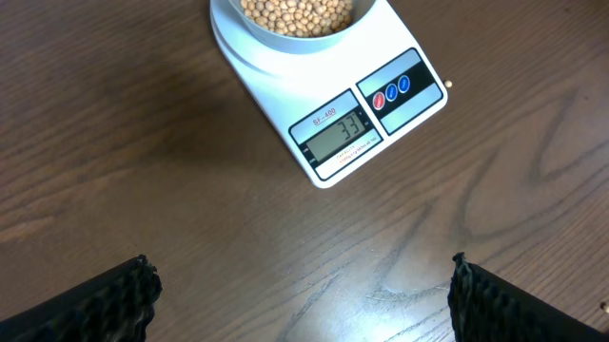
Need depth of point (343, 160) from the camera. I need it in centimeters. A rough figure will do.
About 27cm.
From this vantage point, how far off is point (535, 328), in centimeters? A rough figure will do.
About 6cm.
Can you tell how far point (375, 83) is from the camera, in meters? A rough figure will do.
About 0.27m.
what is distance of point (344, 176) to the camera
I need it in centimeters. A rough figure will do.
About 27cm.
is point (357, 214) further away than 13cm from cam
Yes.
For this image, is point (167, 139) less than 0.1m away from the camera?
No.
